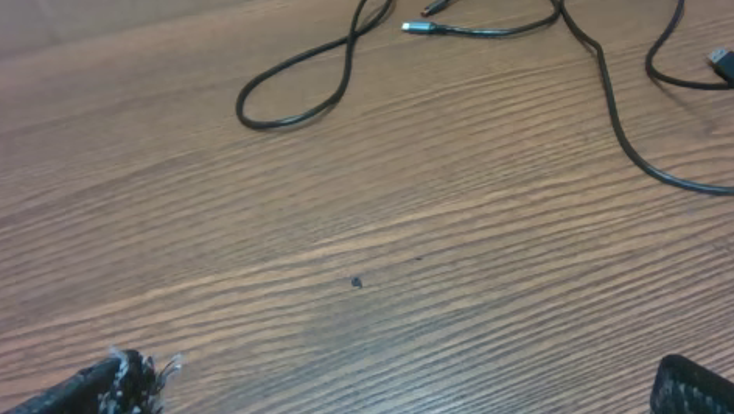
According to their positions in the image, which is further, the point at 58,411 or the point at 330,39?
the point at 330,39

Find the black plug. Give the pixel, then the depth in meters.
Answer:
(730, 66), 0.350 meters

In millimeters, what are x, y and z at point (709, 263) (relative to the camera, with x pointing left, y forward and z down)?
(-179, 249, 30)

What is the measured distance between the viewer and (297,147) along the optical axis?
368mm

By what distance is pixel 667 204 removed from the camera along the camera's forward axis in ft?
0.919

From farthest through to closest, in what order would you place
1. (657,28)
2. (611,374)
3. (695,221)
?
(657,28) → (695,221) → (611,374)

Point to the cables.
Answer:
(356, 28)

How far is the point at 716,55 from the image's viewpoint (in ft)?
1.185

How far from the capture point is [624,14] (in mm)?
439

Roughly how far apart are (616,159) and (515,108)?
0.276ft

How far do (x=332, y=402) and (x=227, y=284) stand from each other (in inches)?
3.76

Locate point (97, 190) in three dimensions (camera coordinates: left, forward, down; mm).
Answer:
(186, 364, -12)

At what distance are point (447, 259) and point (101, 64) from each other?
1.345 feet

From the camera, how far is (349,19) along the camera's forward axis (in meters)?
0.501

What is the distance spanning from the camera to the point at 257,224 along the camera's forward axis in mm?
318

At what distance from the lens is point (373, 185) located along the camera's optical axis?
1.072ft

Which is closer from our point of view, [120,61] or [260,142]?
[260,142]

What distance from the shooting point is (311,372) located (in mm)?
243

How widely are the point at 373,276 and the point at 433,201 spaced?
0.064 meters
